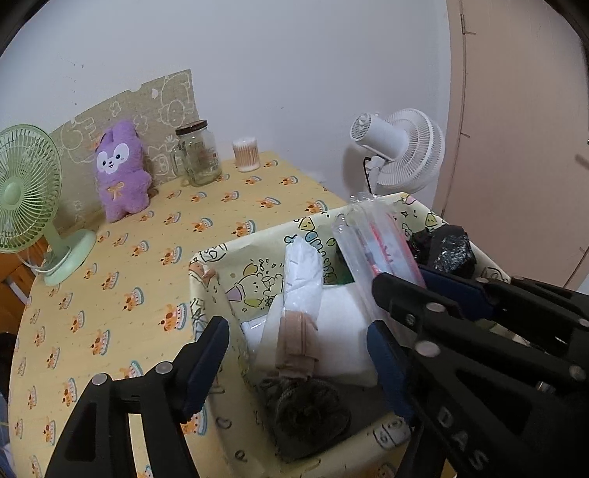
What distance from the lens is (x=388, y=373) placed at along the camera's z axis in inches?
2.68

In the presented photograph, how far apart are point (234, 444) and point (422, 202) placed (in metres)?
1.310

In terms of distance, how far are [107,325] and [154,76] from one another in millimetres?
540

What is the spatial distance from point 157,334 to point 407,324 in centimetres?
24.7

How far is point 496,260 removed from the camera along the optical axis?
84.1 cm

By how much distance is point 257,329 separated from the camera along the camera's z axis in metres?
0.206

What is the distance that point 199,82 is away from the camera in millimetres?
470

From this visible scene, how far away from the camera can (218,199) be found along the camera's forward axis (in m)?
0.439

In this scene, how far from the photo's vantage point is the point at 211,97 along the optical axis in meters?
0.508

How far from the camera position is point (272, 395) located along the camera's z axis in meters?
0.156

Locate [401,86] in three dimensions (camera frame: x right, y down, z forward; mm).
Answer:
(400, -590, 717)

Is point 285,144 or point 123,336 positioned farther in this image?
point 285,144

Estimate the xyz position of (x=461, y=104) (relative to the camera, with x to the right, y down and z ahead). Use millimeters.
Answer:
(733, -618, 750)

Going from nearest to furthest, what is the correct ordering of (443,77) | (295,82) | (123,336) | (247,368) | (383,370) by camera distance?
(383,370)
(247,368)
(123,336)
(295,82)
(443,77)

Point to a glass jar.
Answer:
(198, 153)

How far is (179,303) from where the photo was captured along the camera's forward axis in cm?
25.2

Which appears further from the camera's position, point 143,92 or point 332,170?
point 332,170

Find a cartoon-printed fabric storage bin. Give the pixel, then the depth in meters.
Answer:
(254, 245), 0.170 meters

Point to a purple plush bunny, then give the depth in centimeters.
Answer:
(122,171), 40.6 centimeters

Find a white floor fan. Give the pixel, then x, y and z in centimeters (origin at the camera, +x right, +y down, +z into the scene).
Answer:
[407, 151], at (32.2, -25.8, 60.8)

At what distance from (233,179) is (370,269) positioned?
446 millimetres

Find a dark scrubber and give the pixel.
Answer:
(309, 411)

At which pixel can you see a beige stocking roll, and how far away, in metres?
[295, 346], 0.119 metres
